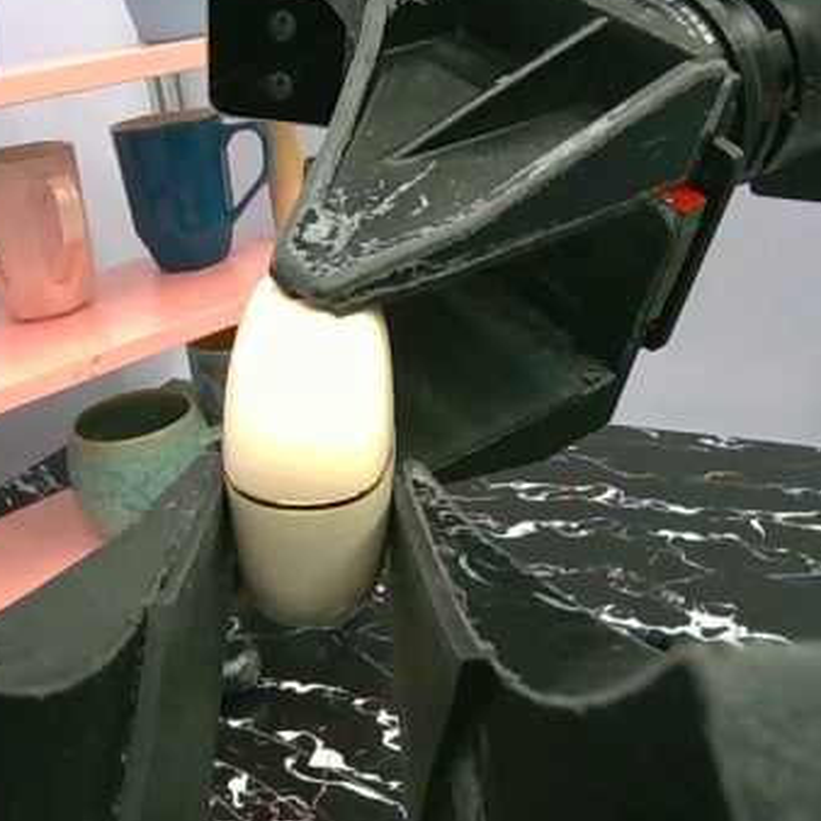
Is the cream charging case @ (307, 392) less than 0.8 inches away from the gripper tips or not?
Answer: no
